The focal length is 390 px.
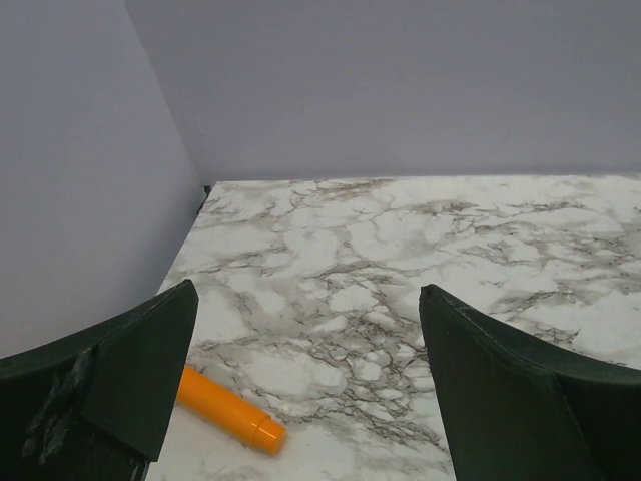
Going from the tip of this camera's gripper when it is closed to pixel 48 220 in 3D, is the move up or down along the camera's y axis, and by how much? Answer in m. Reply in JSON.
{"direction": "up", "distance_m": 0.044}

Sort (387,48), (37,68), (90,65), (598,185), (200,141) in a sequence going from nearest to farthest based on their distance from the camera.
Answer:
1. (37,68)
2. (90,65)
3. (387,48)
4. (598,185)
5. (200,141)

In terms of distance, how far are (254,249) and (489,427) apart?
0.501 meters

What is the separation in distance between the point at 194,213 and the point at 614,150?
0.675 meters

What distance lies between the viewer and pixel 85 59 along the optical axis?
45.3cm

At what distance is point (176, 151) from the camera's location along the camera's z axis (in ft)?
2.117

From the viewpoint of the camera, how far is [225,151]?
671mm

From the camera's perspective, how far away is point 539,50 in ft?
1.635

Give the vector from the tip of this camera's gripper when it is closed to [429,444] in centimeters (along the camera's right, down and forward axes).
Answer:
(10.3, 16.3, 20.6)

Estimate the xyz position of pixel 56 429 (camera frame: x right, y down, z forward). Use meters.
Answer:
(-0.049, 0.034, 0.071)

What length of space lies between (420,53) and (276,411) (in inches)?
18.77

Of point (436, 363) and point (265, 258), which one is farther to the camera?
point (265, 258)

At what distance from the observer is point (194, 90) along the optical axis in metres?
0.602

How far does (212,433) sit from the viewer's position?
38.7 centimetres

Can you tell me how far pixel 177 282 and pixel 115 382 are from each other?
1.563 feet

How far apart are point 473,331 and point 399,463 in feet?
1.002

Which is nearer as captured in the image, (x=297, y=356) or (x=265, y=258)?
(x=297, y=356)

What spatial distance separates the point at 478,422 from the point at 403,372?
1.079 feet

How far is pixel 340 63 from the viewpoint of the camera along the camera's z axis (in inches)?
21.48

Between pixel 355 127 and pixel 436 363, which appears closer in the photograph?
pixel 436 363

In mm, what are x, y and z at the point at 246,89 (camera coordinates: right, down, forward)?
(-115, -235, 591)

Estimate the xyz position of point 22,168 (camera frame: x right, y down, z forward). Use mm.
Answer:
(-290, -74, 374)

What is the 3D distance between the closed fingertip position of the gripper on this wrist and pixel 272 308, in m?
0.350

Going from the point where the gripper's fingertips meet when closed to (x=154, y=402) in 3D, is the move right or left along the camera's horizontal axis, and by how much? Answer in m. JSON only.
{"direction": "left", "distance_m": 0.042}

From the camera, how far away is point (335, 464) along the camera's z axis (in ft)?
1.159

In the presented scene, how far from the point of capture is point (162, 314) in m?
0.118

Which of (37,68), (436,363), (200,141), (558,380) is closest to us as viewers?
(558,380)
